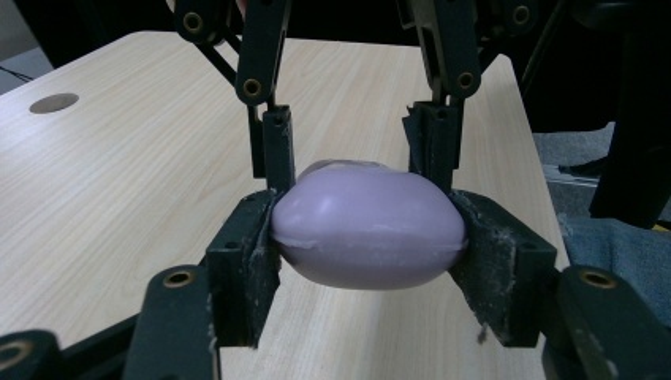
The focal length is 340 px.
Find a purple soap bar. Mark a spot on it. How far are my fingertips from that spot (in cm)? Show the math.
Where the fingertips would meet: pixel (364, 213), depth ≈ 11.4 cm
Purple soap bar: pixel (369, 233), depth ≈ 7.5 cm
Ahead = object depth - fingertip depth = 7.5 - 11.4 = -3.9 cm
Right of the fingertips ≈ -0.2 cm
Down from the fingertips ≈ 0.2 cm
Total distance = sqrt(ahead^2 + right^2 + down^2) = sqrt((-3.9)^2 + (-0.2)^2 + 0.2^2) = 3.9 cm
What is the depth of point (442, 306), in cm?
19.8
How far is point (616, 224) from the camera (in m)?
0.29
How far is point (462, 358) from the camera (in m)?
0.18
